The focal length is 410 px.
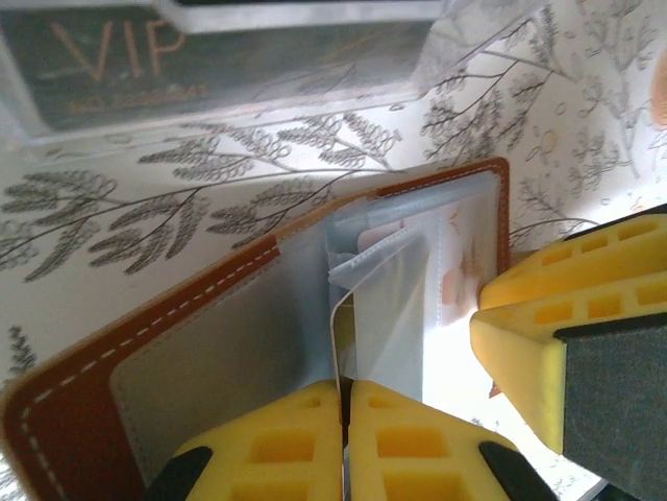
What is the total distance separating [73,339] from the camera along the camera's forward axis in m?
0.092

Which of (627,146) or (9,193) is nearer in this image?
(9,193)

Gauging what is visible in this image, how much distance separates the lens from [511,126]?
0.148 meters

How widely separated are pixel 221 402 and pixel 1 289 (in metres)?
0.051

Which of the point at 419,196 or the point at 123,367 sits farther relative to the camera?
the point at 419,196

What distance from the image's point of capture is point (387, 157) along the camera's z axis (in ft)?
0.406

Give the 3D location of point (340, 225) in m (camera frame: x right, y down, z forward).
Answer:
(0.001, -0.007, 0.110)

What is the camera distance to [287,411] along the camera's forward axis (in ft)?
0.245

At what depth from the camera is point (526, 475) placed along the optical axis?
5.5cm

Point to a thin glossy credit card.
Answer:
(337, 334)

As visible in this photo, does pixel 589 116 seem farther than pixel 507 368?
Yes

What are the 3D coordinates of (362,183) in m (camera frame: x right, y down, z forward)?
(0.007, -0.020, 0.122)

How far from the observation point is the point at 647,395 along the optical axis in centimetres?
8.7

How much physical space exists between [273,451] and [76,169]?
70 mm

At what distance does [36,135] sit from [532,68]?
153mm

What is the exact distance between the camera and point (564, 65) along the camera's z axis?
15.5 centimetres

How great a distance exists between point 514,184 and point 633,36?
0.089 meters

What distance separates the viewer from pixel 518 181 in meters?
0.158
